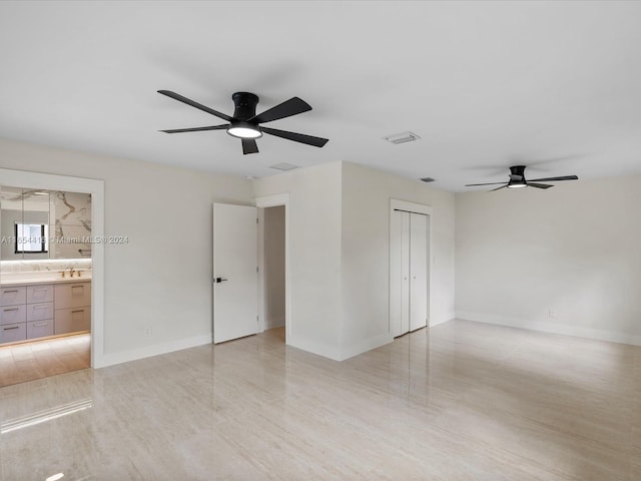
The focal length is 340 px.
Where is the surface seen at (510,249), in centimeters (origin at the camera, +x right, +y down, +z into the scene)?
(343, 15, 613)

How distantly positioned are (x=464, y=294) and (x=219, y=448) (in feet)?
18.4

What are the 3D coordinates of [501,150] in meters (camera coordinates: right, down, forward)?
(2.00, -0.99, 3.76)

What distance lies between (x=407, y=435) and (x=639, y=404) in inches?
92.3

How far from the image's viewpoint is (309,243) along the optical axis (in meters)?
4.66

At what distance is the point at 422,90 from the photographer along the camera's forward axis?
7.61ft

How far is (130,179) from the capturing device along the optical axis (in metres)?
4.27

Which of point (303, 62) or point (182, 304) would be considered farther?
point (182, 304)

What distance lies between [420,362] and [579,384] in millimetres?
1631

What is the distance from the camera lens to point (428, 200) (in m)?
6.00

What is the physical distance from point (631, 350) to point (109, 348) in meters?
6.91

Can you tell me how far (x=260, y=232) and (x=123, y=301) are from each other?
2.18 metres

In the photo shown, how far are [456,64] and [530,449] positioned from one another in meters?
2.68

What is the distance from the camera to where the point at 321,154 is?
157 inches

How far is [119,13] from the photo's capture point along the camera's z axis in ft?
5.10

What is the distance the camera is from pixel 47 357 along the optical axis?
14.5ft

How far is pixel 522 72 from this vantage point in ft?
6.75

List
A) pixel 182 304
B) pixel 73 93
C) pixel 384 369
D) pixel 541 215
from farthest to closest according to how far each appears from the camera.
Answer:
pixel 541 215 > pixel 182 304 > pixel 384 369 > pixel 73 93

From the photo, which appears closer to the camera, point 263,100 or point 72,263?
point 263,100

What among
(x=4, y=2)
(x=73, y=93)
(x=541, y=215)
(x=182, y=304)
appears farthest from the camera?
(x=541, y=215)

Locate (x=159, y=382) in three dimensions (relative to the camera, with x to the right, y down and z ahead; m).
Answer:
(-1.70, 1.50, 3.59)

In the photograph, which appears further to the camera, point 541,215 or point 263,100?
point 541,215

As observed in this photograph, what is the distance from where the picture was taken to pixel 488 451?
7.97 feet
